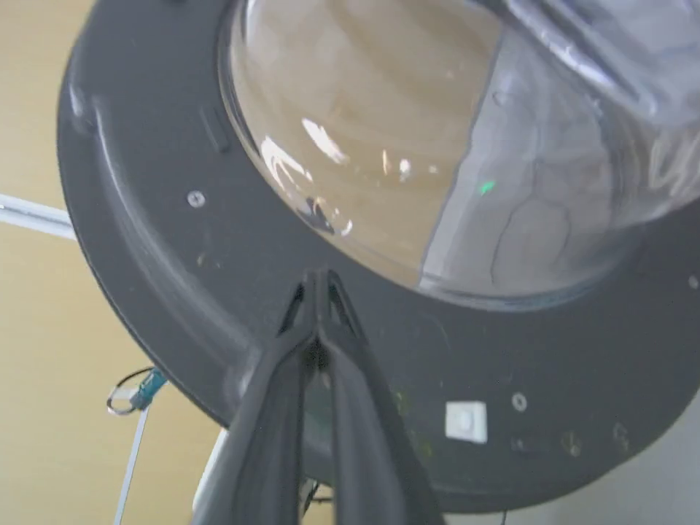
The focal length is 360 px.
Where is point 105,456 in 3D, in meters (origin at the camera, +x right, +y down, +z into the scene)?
(-0.662, 0.529, 0.893)

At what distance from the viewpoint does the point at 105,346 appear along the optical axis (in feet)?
3.05

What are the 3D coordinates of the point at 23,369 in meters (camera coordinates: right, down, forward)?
(-0.891, 0.295, 0.869)

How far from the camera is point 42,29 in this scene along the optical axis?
33.05 inches

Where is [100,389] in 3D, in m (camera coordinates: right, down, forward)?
(-0.689, 0.354, 0.913)

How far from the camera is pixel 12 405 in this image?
0.86 meters

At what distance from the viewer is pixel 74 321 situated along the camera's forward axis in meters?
0.90

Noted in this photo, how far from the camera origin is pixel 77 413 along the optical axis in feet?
3.00

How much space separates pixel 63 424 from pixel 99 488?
0.20m

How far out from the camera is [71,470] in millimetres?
881

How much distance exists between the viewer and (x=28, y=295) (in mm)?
866

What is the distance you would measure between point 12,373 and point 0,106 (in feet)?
2.38

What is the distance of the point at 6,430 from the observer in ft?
2.78

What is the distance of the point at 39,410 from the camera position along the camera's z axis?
2.905 ft
